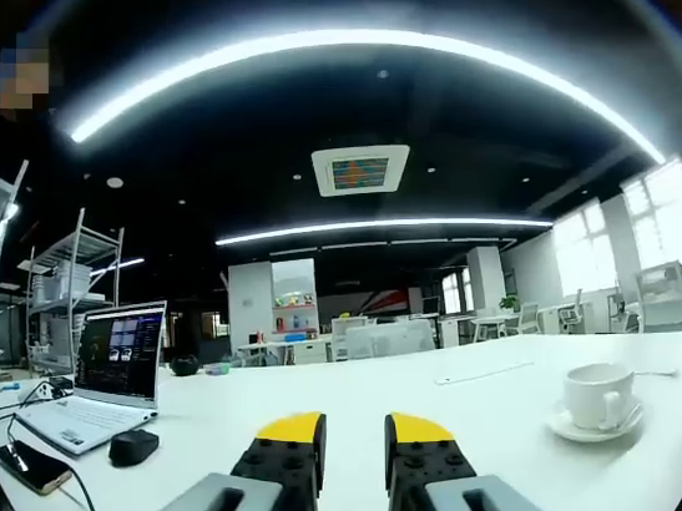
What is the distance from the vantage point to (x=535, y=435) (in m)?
0.198

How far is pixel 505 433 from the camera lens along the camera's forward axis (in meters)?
0.231

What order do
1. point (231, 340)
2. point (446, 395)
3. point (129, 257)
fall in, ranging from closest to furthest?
point (446, 395) < point (129, 257) < point (231, 340)

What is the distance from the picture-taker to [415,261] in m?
5.871

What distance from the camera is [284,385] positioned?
0.698 metres

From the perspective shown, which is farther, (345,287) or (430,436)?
(345,287)

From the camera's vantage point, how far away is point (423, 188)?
3422 millimetres

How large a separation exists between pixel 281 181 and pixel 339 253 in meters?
2.975

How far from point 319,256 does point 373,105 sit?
401.5 centimetres

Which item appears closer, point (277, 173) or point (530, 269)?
point (277, 173)

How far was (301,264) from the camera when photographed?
14.965ft

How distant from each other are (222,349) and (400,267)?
4298 millimetres

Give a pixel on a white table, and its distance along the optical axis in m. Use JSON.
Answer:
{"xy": [342, 396], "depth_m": 0.546}

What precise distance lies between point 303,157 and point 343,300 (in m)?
3.536

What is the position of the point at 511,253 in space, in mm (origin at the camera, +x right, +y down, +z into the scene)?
(4535, -210, 5980)

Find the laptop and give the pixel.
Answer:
(110, 378)

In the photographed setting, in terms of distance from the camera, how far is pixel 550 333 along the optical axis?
3099mm

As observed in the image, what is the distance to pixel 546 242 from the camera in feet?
15.668

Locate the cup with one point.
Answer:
(599, 394)

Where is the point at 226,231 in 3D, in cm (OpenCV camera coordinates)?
(-186.1, -44.3, 400.6)
